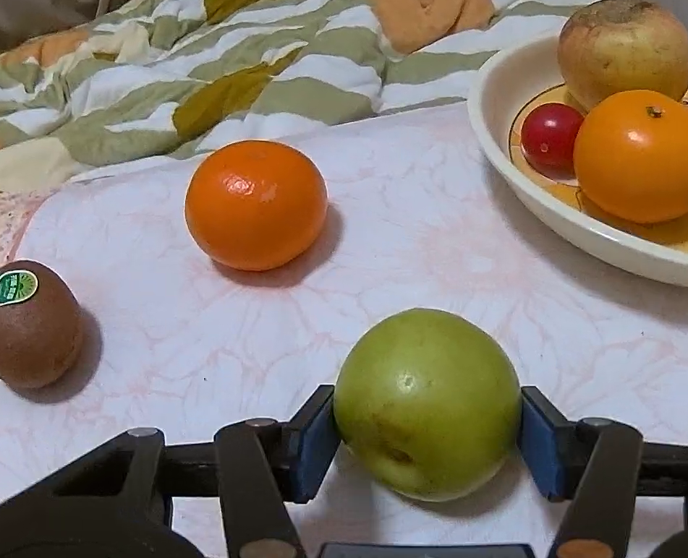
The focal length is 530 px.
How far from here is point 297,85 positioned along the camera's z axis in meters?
0.602

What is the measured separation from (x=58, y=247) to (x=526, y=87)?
0.266 metres

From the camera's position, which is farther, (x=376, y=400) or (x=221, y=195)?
(x=221, y=195)

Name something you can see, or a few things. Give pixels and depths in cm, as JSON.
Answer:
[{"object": "green apple", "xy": [427, 400], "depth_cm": 11.3}, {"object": "green sticker", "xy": [15, 288], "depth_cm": 19.0}, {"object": "cream oval bowl", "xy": [567, 218], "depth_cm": 17.2}, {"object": "large orange", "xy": [257, 205], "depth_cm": 20.2}]

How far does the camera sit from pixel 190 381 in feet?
0.640

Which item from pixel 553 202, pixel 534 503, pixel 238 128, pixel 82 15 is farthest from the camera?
pixel 82 15

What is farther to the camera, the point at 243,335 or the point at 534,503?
the point at 243,335

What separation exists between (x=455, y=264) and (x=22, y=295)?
0.176 metres

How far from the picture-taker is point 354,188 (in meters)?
0.252

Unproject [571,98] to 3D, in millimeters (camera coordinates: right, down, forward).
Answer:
(120, -98, 261)

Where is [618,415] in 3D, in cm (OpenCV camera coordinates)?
(8.8, 4.5, 15.6)

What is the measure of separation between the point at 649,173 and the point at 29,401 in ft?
0.877

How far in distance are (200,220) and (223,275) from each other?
29 millimetres

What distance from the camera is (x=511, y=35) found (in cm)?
72.3

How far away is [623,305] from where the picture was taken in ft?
0.602

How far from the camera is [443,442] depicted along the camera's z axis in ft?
0.370

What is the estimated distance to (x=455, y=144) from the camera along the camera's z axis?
10.33 inches

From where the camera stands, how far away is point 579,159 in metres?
0.196
